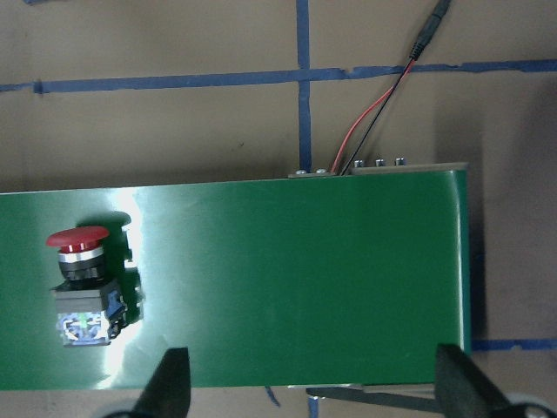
the point at <459, 24> depth estimate	334mm
the point at <116, 130> minus the point at <198, 301> depth	64mm
farther from lens, the point at <78, 332> or the point at <295, 84>	The point at <295, 84>
Euclidean distance the point at <198, 301> to the point at <251, 57>	207mm
farther of the point at <251, 57> and the point at <66, 247>	The point at <251, 57>
